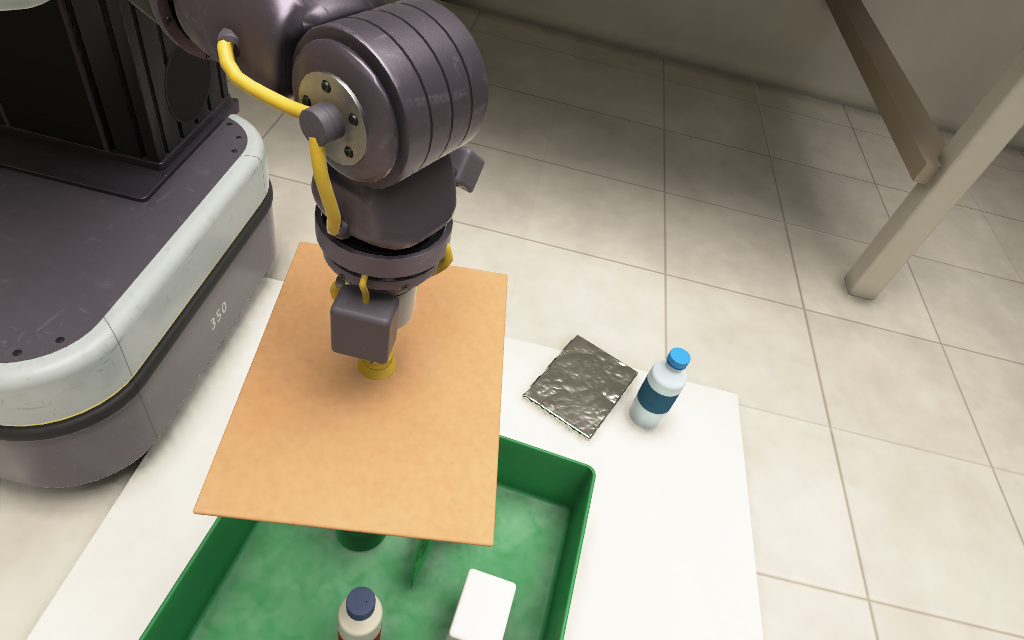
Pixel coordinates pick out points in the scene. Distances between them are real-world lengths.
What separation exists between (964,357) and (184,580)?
1.449 meters

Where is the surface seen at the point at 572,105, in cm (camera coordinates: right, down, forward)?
(16.3, -58.0, 174.3)

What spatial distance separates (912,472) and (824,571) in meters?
0.295

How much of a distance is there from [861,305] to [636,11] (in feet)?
3.759

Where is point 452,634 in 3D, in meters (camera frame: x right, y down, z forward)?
(-0.064, 0.337, 0.691)

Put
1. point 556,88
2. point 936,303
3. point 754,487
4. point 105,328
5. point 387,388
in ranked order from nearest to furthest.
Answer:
point 387,388 < point 105,328 < point 754,487 < point 936,303 < point 556,88

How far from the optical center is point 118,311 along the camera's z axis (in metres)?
0.719

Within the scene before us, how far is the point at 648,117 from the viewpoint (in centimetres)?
177.6

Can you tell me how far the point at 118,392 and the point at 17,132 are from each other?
16.23 inches

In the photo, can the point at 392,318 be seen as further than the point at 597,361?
No

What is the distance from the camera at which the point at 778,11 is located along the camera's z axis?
190.9cm

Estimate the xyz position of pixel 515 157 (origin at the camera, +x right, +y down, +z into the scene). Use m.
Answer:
(0.008, -0.384, 1.523)

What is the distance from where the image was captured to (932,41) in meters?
1.900

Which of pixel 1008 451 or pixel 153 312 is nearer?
pixel 153 312

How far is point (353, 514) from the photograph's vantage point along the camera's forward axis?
13.84 inches

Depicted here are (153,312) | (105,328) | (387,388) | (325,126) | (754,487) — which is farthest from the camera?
(754,487)

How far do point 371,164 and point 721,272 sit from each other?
121.8 centimetres

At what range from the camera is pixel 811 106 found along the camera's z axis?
202.2cm

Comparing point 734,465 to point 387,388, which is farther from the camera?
point 734,465

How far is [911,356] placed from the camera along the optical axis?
130.3 centimetres

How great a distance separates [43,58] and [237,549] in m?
0.641

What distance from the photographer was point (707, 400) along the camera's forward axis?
111.3 cm

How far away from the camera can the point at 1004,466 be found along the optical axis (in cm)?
114.8
